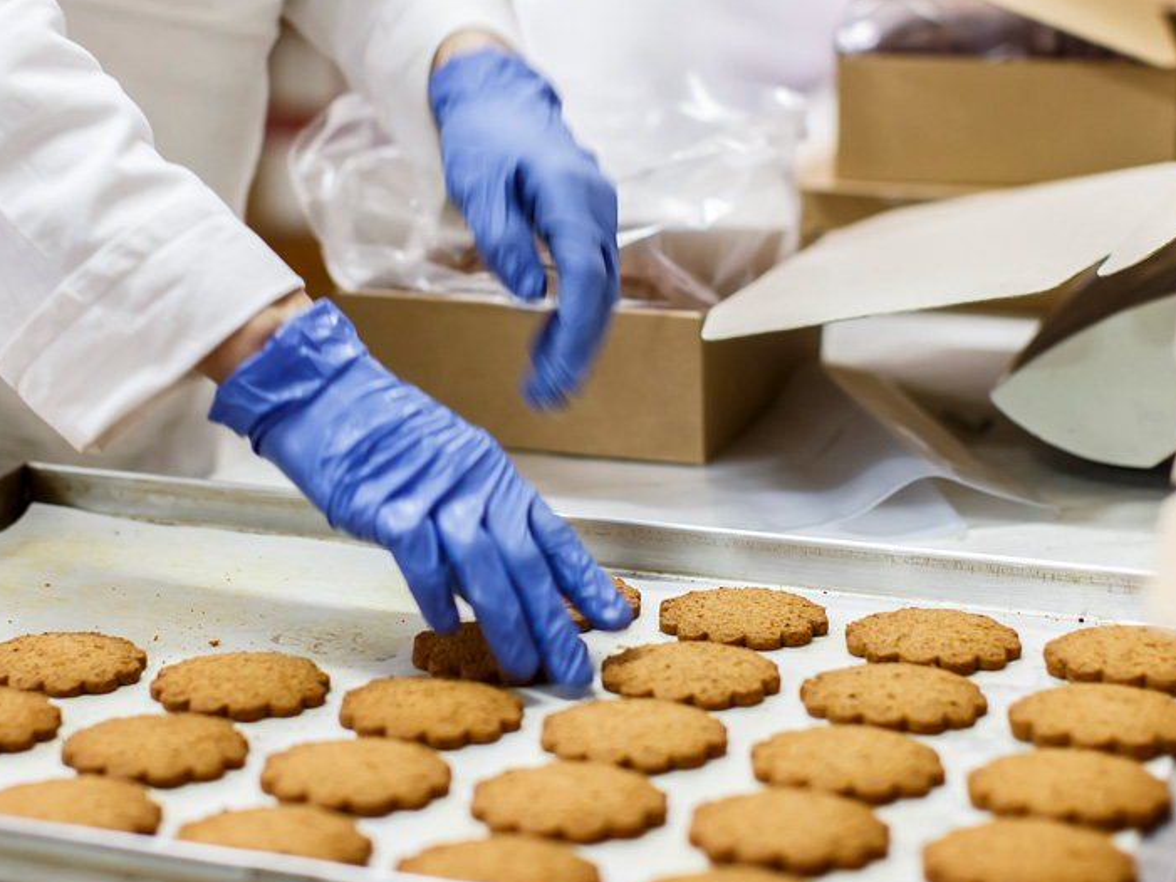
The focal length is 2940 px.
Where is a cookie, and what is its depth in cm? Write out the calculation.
Pixel: (1029, 867)
Edges: (925, 859), (1131, 872)
Span in the image = sqrt((1131 - 925)**2 + (872 - 859)**2) = 206 px
Real span ~ 8.1 cm
Distance from the camera = focal length * real span / span in the image = 2940 * 8.1 / 206 = 115.6 cm
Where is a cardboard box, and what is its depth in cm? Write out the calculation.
Pixel: (624, 383)
Edges: (366, 346), (774, 398)
Span in the image = sqrt((774 - 366)**2 + (398 - 346)**2) = 411 px
Real span ~ 23.9 cm
Distance from the camera = focal length * real span / span in the image = 2940 * 23.9 / 411 = 171.0 cm
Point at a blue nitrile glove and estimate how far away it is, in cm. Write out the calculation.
Pixel: (421, 493)
Edges: (255, 352), (586, 649)
Span in the image = sqrt((586 - 255)**2 + (649 - 352)**2) = 445 px
Real span ~ 20.4 cm
Distance from the camera = focal length * real span / span in the image = 2940 * 20.4 / 445 = 134.8 cm
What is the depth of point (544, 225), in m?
1.565
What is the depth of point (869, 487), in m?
1.590
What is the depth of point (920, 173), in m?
1.871
